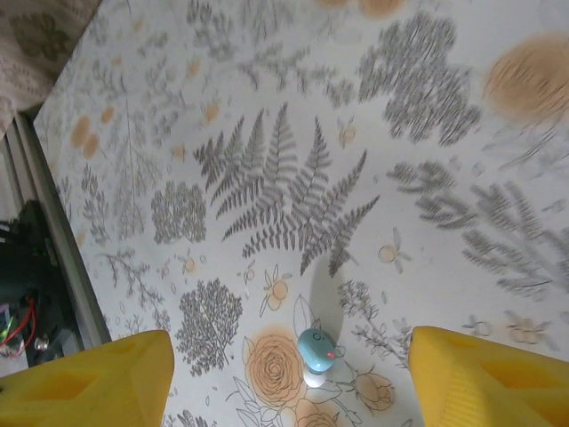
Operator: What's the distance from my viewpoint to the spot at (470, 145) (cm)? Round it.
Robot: 17 centimetres.
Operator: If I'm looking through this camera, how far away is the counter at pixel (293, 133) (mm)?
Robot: 226 millimetres.
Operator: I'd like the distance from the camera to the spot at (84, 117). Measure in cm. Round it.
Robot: 41 centimetres.
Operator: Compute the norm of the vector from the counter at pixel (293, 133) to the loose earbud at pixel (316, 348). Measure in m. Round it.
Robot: 0.13 metres.
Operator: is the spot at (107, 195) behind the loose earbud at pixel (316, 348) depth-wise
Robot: Yes.
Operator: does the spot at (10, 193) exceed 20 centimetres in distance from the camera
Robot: Yes.
